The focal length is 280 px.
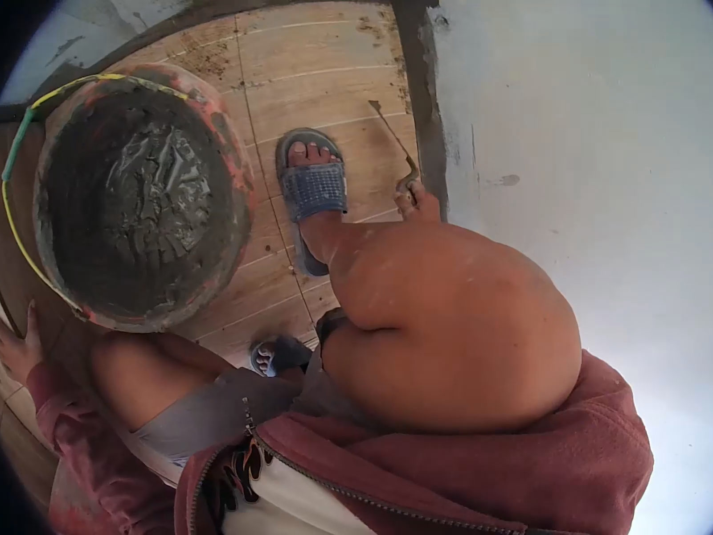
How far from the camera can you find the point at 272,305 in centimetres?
52.9

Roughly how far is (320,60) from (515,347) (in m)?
0.51

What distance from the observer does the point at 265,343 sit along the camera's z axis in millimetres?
534

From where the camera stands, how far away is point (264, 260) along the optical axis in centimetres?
49.1

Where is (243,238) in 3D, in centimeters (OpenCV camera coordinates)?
(-11.9, -3.0, 26.9)

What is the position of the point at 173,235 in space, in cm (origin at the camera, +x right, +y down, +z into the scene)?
(-27.3, -4.7, 33.8)

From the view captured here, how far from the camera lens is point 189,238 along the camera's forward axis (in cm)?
34.7

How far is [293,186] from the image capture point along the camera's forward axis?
41.7 centimetres

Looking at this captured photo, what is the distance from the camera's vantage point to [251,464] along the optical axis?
0.505ft

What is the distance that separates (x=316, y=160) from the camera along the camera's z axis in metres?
0.42

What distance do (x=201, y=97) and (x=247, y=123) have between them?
0.22 m

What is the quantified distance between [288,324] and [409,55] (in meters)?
0.61

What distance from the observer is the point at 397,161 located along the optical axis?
1.697 ft

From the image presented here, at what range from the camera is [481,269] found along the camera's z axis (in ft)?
0.44

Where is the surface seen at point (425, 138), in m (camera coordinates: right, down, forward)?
(0.135, -0.262, 0.498)

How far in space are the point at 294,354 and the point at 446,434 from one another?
0.49 meters
